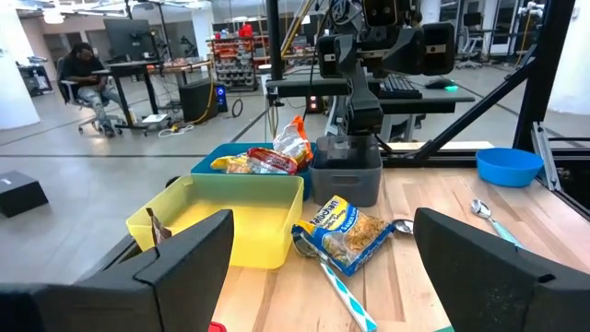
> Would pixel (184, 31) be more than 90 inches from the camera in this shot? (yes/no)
Yes.
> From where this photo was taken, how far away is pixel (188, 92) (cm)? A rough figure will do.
436 centimetres.
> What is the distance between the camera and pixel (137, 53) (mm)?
3867 millimetres.
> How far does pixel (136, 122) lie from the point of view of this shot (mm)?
4488 millimetres.
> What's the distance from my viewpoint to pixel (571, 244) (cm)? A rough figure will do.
43 centimetres.
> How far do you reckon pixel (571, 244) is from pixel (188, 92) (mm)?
4571 millimetres.
